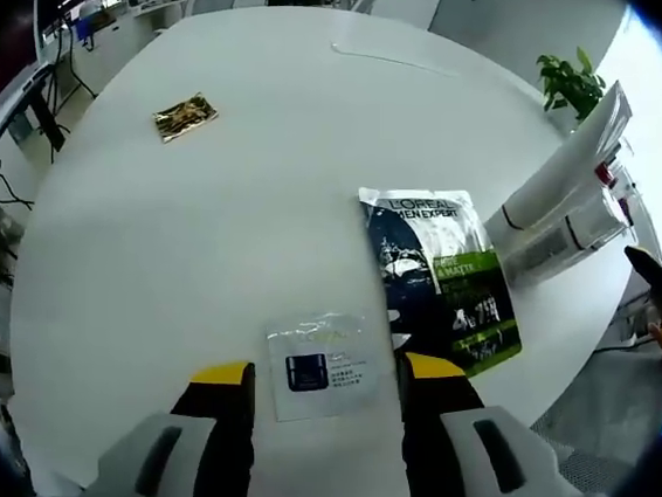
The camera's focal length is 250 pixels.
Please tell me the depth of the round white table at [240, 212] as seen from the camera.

Somewhere near 169 mm.

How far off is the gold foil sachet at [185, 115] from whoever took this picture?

About 207 mm.

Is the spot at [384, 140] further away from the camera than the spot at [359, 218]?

yes

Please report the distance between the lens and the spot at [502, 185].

Roughly 243 mm from the viewpoint.

